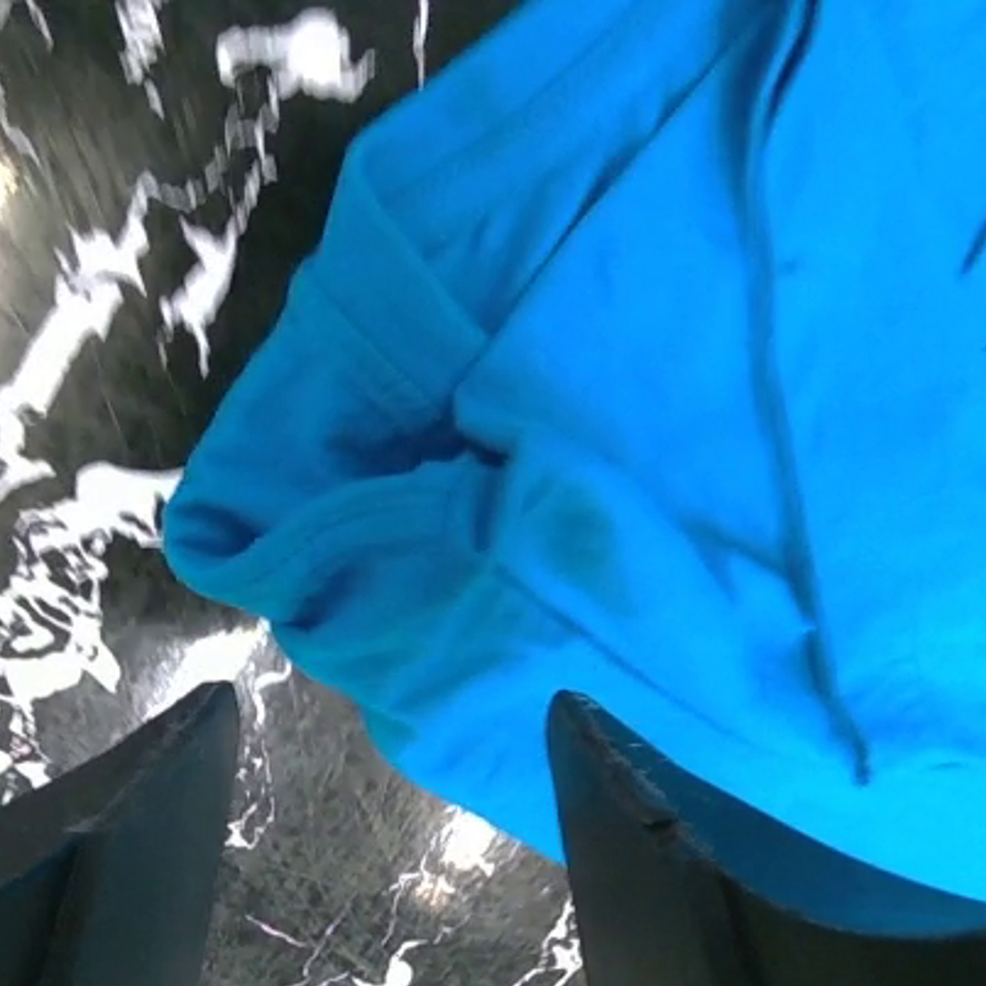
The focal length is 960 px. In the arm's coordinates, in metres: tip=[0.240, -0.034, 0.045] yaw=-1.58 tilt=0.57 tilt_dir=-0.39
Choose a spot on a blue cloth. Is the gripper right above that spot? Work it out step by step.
Blue cloth: at (713, 380)
Where the gripper would land: (360, 654)
Offset right in the image ~ 0.069 m
Offset up in the image ~ 0.048 m
Image right, in the arm's axes = (cos(yaw), sin(yaw)) = (cos(-1.58), sin(-1.58)) = (-0.009, -1.000)
Image up, in the arm's axes = (-sin(yaw), cos(yaw)) = (1.000, -0.009)
Move = offset right * image right + offset up * image up = 0.069 * (-0.009, -1.000) + 0.048 * (1.000, -0.009) = (0.047, -0.069) m
Target = tip + move = (0.240, -0.034) + (0.047, -0.069) = (0.287, -0.103) m
Distance to move = sqrt(0.047**2 + (-0.069)**2) = 0.083 m
Lined up (within 0.02 m)? 0.083 >= 0.02, so no
